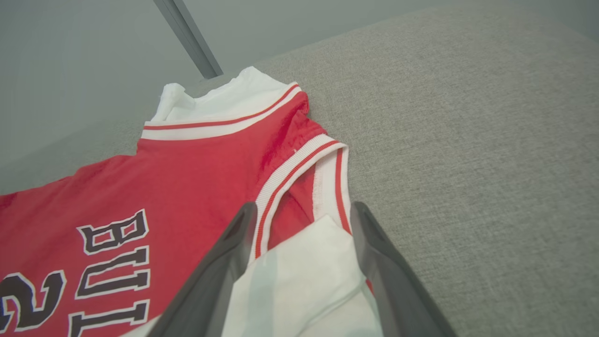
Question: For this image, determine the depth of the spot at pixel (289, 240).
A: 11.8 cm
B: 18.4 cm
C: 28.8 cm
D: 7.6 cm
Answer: A: 11.8 cm

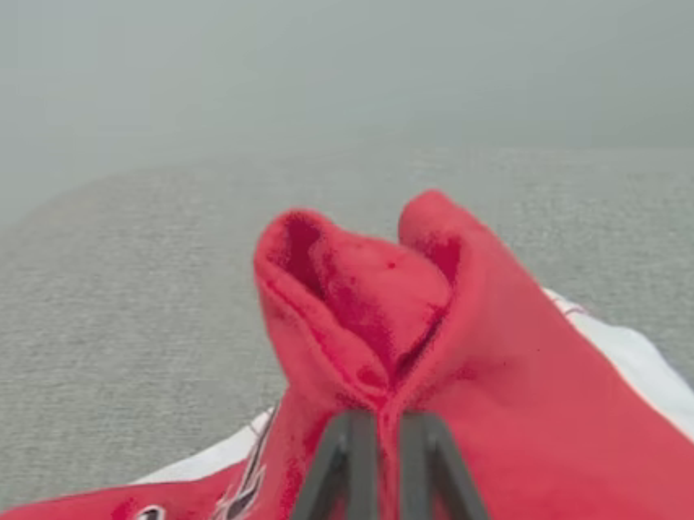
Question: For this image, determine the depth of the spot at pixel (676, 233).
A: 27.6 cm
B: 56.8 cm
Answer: A: 27.6 cm

